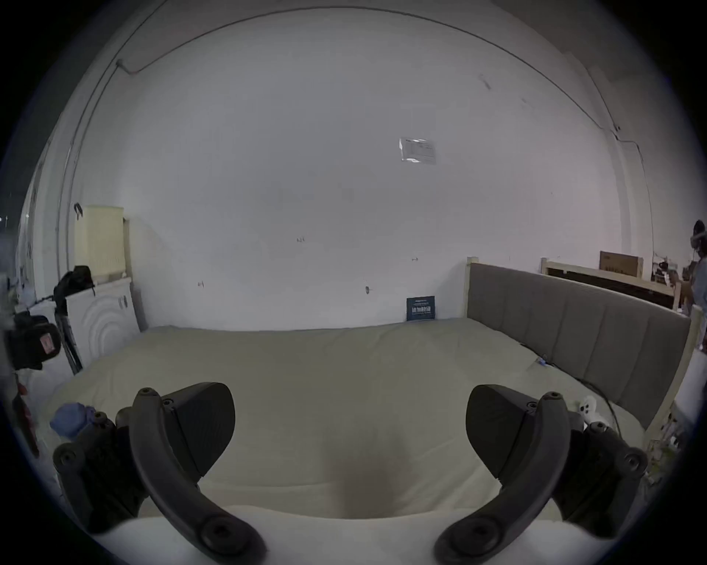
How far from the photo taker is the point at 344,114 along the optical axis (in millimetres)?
935

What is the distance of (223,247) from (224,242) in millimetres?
24

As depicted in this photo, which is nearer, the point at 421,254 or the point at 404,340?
the point at 404,340

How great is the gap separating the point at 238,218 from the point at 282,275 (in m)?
0.40

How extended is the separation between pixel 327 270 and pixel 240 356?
597mm

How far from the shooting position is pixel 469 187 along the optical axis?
3.524ft

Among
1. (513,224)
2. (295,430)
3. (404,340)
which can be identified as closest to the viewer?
(295,430)

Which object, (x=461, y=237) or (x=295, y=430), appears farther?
(x=461, y=237)

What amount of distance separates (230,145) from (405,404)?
1454mm

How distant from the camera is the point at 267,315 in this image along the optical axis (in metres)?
1.09

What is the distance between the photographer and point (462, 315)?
3.818 ft

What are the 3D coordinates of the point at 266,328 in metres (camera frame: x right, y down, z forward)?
(-0.491, 0.257, 1.098)

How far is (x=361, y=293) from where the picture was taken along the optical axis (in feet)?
3.67

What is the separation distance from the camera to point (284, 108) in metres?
0.89

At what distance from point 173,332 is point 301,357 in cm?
89.4

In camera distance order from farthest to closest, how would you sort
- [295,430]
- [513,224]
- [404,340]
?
[513,224], [404,340], [295,430]

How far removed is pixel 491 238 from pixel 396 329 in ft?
2.84

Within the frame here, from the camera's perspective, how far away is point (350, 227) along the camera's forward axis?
1056 millimetres

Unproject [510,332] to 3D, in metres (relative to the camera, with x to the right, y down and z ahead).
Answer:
(0.660, 0.209, 0.705)

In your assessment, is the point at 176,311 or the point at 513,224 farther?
the point at 513,224

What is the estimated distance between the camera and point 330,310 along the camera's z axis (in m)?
1.12

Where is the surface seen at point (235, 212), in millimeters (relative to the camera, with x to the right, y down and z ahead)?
(-638, -384, 975)

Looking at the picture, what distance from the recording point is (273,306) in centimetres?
108.3
